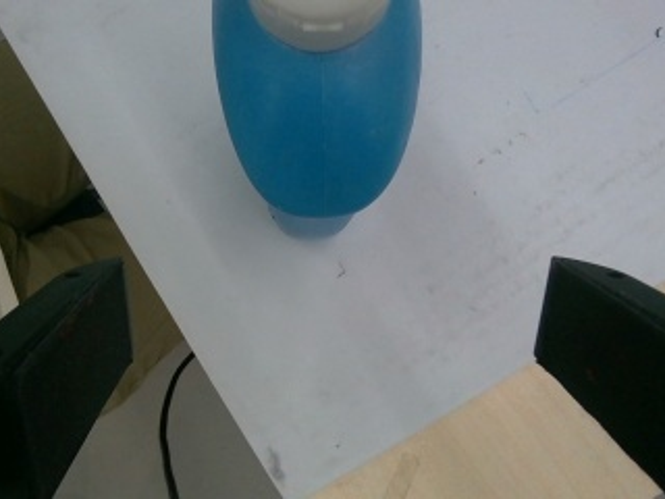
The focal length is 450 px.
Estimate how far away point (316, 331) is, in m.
0.27
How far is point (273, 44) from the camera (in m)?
0.10
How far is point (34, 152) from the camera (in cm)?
41.8
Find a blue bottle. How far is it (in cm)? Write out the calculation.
Location: (318, 115)
Edges: (225, 118), (412, 118)
Size in the image = 412 - 225 = 187 px
True size: about 4.7 cm
Distance from the camera = focal length * true size / size in the image = 450 * 4.7 / 187 = 11.3 cm
